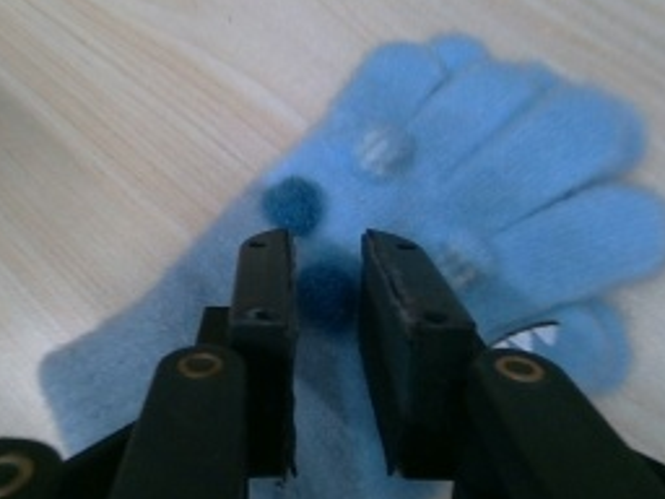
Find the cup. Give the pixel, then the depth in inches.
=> not found
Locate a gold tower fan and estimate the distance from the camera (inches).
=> no gold tower fan in this image
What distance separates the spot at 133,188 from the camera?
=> about 5.9 inches
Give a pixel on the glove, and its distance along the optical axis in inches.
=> 513,183, 5.1 inches
